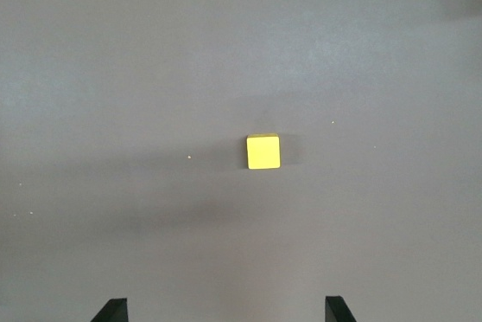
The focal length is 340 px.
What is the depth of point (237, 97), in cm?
54.6
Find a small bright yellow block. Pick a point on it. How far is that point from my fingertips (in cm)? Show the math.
Where the fingertips would meet: at (227, 303), depth ≈ 16.4 cm
Small bright yellow block: at (263, 145), depth ≈ 51.8 cm
Ahead = object depth - fingertip depth = 51.8 - 16.4 = 35.4 cm
Right of the fingertips ≈ 3.2 cm
Down from the fingertips ≈ -11.5 cm
Straight-line distance = √(ahead² + right² + down²) = √(35.4² + 3.2² + (-11.5)²) = 37.4 cm
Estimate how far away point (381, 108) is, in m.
0.540
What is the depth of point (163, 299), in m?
0.647
